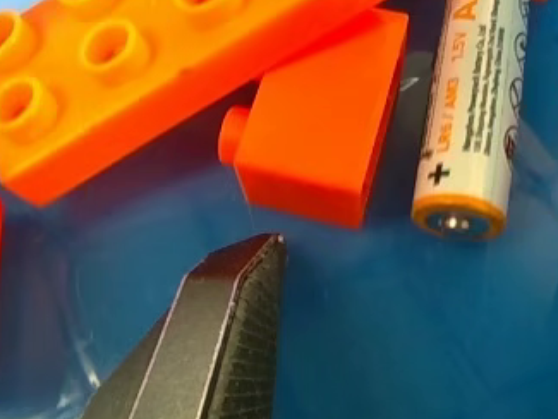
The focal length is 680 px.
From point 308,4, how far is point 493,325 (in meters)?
0.056

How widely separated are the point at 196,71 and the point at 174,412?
2.05 inches

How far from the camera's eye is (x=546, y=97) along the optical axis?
0.119 meters

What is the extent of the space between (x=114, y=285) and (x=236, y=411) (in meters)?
0.047

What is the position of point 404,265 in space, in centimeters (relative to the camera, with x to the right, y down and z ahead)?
(2.0, 0.9, 10.8)

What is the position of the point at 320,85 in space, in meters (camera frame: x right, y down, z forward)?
(0.006, -0.019, 0.102)

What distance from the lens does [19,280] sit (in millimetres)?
112

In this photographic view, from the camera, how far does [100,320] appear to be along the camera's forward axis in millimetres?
108

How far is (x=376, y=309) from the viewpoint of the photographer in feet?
0.346

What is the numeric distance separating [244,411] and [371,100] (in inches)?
2.00

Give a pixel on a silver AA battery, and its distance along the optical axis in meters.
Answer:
(469, 95), 0.102 meters

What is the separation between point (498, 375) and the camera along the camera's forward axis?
0.100 metres

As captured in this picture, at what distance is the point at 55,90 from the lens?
10.2cm

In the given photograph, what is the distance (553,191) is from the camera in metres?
0.112

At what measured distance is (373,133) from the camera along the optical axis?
0.325ft
